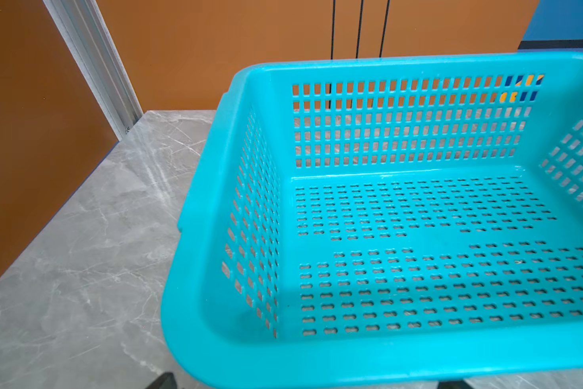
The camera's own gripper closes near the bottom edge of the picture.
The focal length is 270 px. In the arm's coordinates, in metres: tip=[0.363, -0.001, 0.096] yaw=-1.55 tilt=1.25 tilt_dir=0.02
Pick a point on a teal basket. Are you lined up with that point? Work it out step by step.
Teal basket: pixel (389, 367)
Spot straight below the gripper: (309, 385)
Error right in the picture ≈ 0.023 m
Error up in the picture ≈ -0.003 m
Picture right, in the arm's axes = (cos(yaw), sin(yaw)) = (cos(-1.55), sin(-1.55)) = (0.021, -1.000)
Picture up, in the arm's axes = (-sin(yaw), cos(yaw)) = (1.000, 0.021)
Move = error right × picture right + error up × picture up = 0.023 × (0.021, -1.000) + (-0.003) × (1.000, 0.021) = (-0.003, -0.023) m
New position = tip + move = (0.363, -0.001) + (-0.003, -0.023) = (0.360, -0.024) m
Distance to move = √((-0.003)² + (-0.023)²) = 0.023 m
Lined up (within 0.02 m)? 0.023 ≥ 0.02, so no
